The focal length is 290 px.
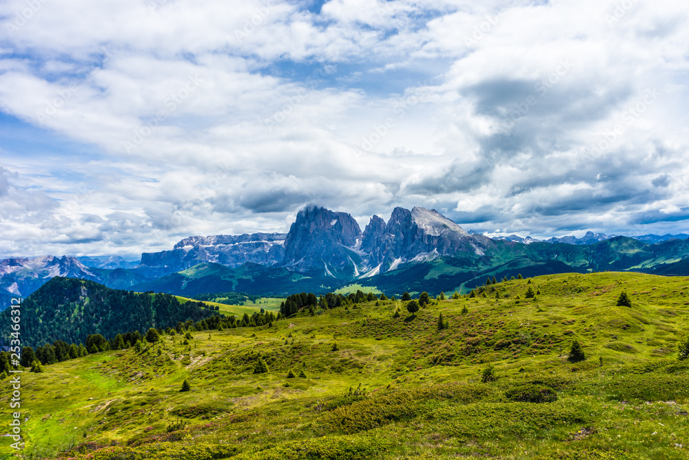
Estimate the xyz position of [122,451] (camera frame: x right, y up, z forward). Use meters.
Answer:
(-25.35, -25.23, 33.16)

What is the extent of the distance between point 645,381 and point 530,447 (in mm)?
19714

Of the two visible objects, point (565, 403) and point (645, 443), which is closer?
point (645, 443)

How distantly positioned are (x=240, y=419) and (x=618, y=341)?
6655 cm

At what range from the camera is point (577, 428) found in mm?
25141

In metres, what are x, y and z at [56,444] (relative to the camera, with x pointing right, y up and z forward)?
(-49.52, -36.89, 50.03)

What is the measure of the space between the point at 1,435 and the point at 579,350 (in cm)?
10126

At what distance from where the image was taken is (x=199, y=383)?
77.2 metres

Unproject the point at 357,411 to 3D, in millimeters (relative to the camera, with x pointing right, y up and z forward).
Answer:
(1573, -22369, 35875)

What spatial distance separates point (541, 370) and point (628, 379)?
12.4 m

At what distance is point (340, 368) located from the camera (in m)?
77.4

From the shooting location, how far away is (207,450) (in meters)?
30.6

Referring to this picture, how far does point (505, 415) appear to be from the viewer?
29250 millimetres

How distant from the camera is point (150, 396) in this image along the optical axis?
223 ft

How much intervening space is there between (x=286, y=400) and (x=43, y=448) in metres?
40.6

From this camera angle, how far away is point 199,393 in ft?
218

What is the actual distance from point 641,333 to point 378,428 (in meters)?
58.7

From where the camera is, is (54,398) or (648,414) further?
(54,398)

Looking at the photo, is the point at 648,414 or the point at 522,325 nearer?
the point at 648,414

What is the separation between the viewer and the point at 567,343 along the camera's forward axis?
188ft

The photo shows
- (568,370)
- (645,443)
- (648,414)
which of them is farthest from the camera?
(568,370)

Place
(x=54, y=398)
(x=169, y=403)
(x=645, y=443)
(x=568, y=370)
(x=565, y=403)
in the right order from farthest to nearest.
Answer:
1. (x=54, y=398)
2. (x=169, y=403)
3. (x=568, y=370)
4. (x=565, y=403)
5. (x=645, y=443)

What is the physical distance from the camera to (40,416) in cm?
6328
